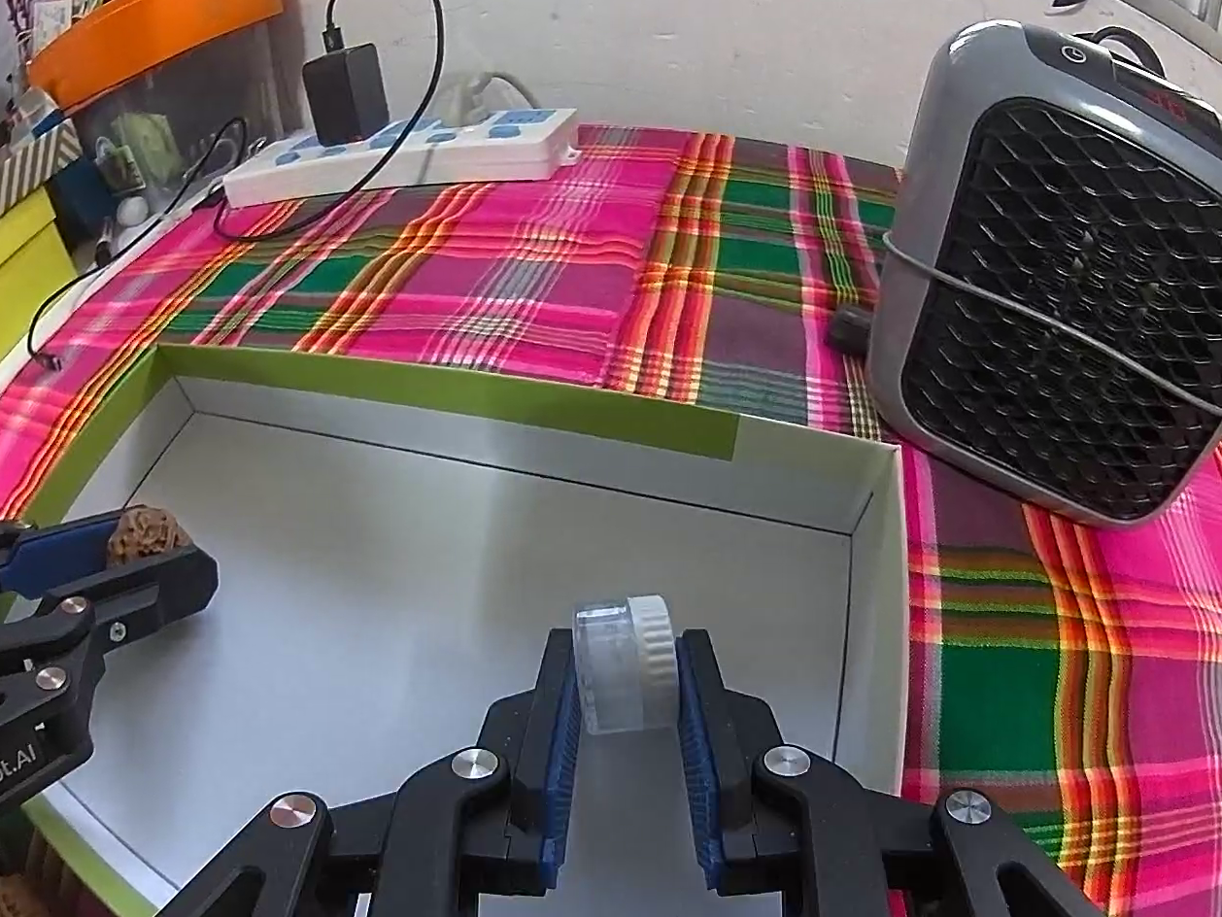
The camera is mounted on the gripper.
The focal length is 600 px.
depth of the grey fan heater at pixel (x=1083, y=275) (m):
0.101
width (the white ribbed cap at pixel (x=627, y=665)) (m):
0.019
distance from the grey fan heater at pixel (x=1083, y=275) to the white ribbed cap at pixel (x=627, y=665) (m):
0.134
